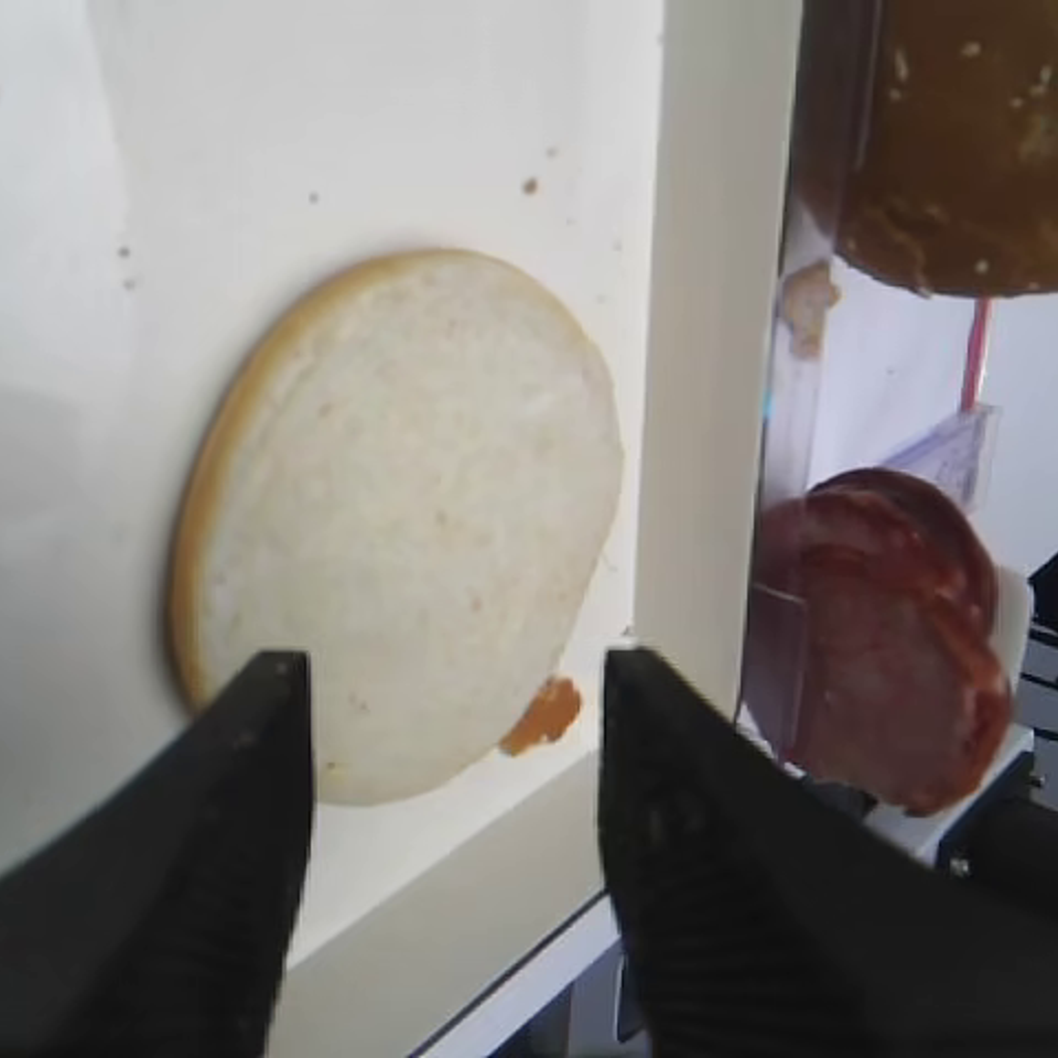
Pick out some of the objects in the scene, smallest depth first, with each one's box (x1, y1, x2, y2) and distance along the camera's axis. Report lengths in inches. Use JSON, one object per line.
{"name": "white bread slice", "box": [170, 251, 622, 805], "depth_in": 6.8}
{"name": "red salami slice", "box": [789, 547, 1012, 813], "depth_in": 9.3}
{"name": "red salami slice", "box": [813, 467, 996, 637], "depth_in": 10.0}

